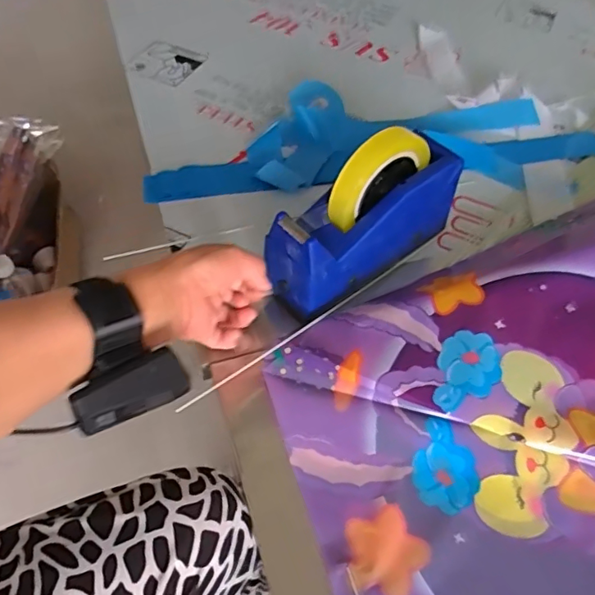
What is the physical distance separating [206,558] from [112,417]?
116 millimetres

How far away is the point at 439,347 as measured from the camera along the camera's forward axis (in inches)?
17.84

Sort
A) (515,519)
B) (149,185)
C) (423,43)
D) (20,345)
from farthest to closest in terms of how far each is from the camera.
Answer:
(423,43) → (149,185) → (515,519) → (20,345)

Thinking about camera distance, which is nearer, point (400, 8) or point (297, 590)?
point (297, 590)

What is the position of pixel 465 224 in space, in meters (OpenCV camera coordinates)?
(0.187, -0.082, 0.591)

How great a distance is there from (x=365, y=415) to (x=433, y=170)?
9.26 inches

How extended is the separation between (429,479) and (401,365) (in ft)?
0.303

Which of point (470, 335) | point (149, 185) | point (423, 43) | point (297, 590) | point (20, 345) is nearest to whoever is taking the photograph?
point (20, 345)

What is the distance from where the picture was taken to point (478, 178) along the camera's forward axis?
0.627 m

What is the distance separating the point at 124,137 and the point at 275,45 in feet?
2.080

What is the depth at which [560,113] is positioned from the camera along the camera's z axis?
0.716 metres

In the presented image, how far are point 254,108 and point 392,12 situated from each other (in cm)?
31.5

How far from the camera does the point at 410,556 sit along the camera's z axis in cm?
38.2

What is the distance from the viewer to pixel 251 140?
662 mm

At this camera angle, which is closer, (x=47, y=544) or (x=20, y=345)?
(x=20, y=345)

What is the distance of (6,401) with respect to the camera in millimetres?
283

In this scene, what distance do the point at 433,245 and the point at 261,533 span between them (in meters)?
0.433

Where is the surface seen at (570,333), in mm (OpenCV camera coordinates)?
(240, 32, 466)

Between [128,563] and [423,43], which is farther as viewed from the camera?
[423,43]

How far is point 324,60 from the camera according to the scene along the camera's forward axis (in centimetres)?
79.2

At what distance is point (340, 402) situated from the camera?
1.467 ft

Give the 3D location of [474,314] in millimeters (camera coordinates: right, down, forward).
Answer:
(155, 15, 466)

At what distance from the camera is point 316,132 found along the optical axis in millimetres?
668
